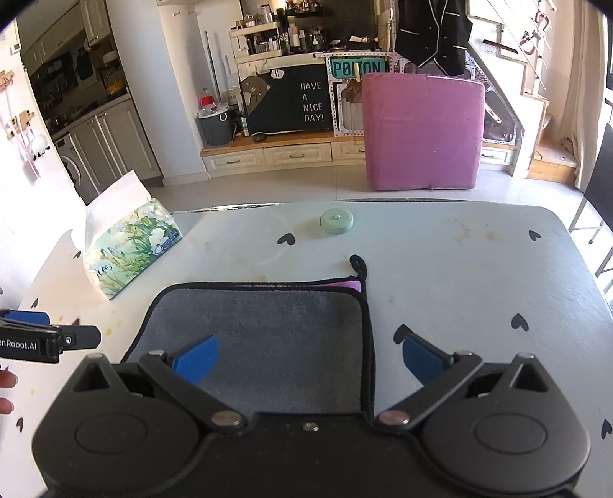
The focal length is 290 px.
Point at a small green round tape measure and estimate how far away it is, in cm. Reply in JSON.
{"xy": [337, 221], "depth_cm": 42.7}
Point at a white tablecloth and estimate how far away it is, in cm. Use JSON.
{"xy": [479, 276], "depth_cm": 34.2}
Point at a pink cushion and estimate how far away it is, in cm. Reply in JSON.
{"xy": [422, 134], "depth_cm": 144.4}
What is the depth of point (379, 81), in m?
1.281
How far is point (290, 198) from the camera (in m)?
1.756
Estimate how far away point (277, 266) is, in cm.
39.8
